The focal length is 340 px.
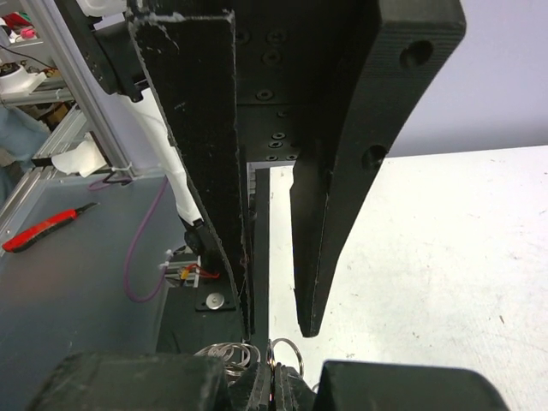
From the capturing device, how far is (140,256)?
2.033 ft

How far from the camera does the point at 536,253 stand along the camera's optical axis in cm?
52.7

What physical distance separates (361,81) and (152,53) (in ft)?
0.145

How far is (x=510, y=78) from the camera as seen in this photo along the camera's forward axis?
64.8cm

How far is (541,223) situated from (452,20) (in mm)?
654

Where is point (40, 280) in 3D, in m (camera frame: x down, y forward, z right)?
(0.140, 0.611, -0.425)

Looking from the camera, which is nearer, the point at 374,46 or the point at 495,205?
the point at 374,46

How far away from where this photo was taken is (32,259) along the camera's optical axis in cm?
64.8

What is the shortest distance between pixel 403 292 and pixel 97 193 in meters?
0.667

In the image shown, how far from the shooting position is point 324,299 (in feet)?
0.404

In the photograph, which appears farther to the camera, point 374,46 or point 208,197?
point 208,197

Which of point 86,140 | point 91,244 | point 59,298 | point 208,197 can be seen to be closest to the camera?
point 208,197

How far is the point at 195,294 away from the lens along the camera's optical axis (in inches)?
21.38

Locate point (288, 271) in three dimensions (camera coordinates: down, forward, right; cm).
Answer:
(11.2, 56.1, 2.6)

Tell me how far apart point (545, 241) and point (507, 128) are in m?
0.305

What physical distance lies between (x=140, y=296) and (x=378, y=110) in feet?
1.865

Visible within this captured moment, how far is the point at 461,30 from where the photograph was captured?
66mm

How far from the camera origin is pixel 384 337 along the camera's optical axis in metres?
0.470

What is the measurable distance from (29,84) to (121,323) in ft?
3.240

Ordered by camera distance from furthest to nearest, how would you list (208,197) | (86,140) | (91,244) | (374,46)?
(86,140), (91,244), (208,197), (374,46)

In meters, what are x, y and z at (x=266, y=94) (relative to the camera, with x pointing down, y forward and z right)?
(-0.034, 0.104, -0.002)

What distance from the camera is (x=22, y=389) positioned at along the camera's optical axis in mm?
488
